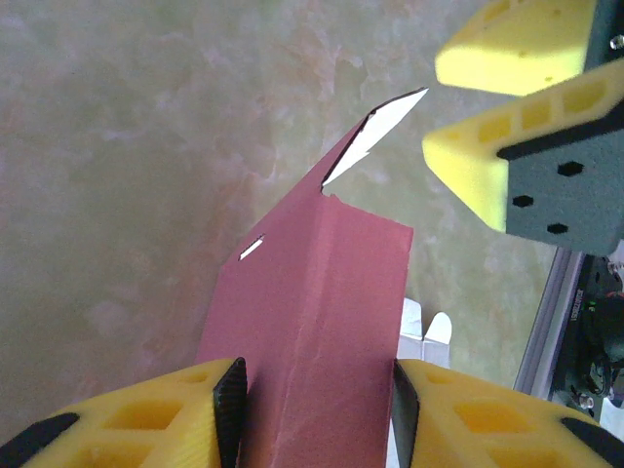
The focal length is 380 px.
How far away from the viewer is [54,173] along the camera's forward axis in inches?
6.80

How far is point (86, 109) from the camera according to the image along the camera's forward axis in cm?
18.5

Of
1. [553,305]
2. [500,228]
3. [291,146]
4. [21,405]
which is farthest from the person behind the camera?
[553,305]

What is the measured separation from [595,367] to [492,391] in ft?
1.337

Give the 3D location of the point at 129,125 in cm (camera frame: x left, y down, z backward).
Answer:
(9.4, -5.6, -19.5)

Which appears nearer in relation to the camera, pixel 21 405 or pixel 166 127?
pixel 21 405

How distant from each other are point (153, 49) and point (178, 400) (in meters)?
0.204

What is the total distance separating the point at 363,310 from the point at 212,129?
0.170 meters

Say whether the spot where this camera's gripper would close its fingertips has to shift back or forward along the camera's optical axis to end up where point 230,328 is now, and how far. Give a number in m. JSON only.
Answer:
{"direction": "forward", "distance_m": 0.039}

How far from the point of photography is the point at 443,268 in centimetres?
30.5

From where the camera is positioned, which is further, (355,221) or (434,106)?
(434,106)

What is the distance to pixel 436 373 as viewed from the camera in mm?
79

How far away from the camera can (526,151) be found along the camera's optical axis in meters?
0.103

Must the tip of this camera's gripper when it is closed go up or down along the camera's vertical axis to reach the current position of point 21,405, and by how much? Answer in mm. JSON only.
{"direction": "down", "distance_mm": 38}

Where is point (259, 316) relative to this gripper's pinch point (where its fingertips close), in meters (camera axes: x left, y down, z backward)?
(0.015, -0.007, -0.011)

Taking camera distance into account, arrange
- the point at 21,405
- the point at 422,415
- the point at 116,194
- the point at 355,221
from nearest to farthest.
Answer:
1. the point at 422,415
2. the point at 355,221
3. the point at 21,405
4. the point at 116,194

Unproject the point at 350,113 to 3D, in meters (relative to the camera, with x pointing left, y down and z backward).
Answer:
(-0.028, -0.089, -0.283)

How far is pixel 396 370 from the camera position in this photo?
8.7cm

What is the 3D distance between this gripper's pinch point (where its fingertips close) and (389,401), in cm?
2.1

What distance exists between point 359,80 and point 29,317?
25.8 centimetres

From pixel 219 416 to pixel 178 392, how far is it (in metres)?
0.011

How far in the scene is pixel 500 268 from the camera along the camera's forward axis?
34.8 centimetres

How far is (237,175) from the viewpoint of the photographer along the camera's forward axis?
223mm

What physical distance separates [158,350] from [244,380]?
111 mm

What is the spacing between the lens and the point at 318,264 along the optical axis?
84mm

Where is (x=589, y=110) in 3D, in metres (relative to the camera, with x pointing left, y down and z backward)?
(-0.072, -0.032, -0.098)

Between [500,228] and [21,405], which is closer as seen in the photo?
[500,228]
